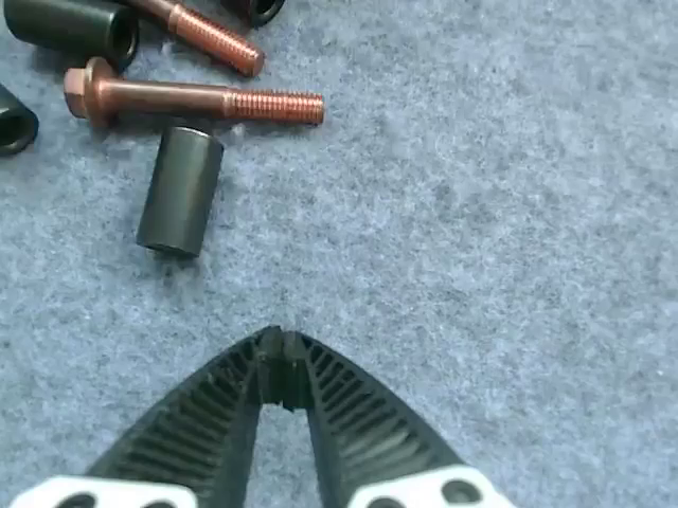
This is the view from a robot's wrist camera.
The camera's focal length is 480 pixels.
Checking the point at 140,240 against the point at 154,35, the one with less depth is the point at 140,240.
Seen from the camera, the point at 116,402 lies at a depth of 13.5 centimetres.
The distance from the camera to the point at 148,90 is 13.9 centimetres.
